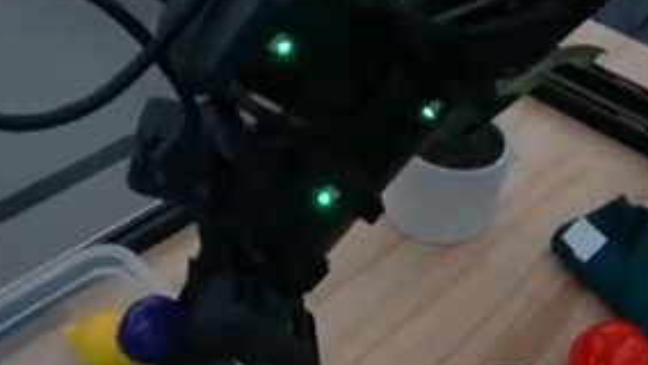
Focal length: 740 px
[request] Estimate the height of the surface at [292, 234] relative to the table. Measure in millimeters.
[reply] Its height is 187mm.
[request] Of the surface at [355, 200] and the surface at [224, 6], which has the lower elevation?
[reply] It's the surface at [355, 200].
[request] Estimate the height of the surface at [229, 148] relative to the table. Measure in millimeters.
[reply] It's 226mm up.
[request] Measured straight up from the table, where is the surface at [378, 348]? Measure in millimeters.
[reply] It's 0mm up.
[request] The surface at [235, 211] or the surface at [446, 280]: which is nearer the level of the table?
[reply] The surface at [446, 280] is lower.
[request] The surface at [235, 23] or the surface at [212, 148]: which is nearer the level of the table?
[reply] The surface at [212, 148] is lower.
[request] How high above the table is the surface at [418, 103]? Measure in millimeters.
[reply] Its height is 243mm.
